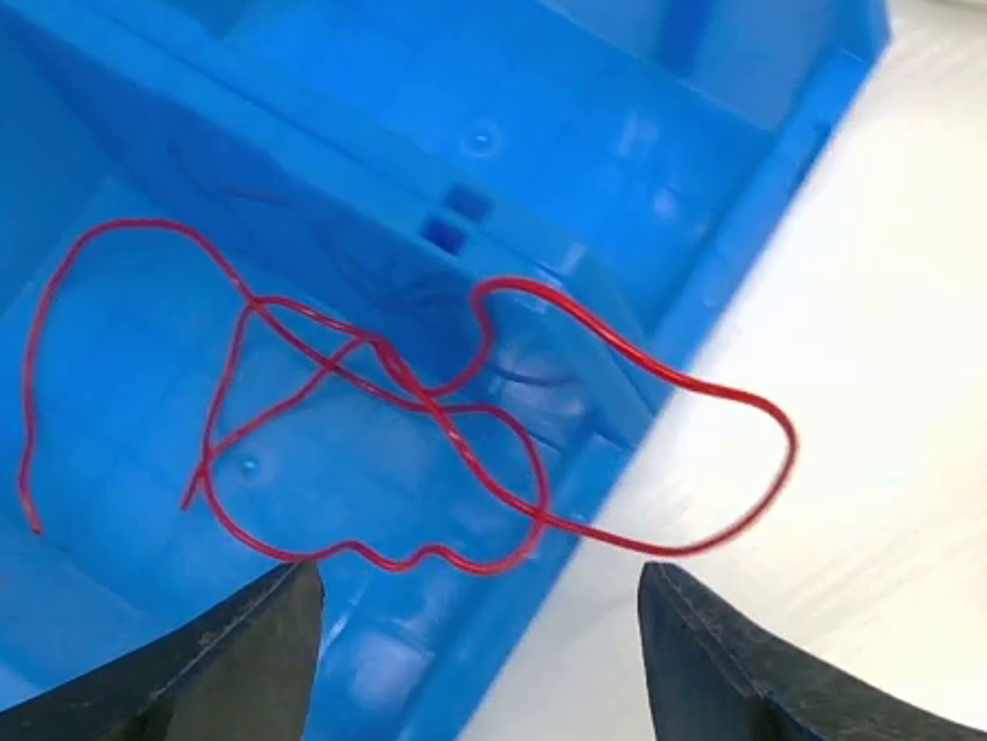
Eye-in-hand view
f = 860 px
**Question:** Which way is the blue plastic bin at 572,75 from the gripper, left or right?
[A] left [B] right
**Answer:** [B]

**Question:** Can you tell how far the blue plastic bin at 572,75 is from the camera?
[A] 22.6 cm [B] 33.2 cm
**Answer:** [B]

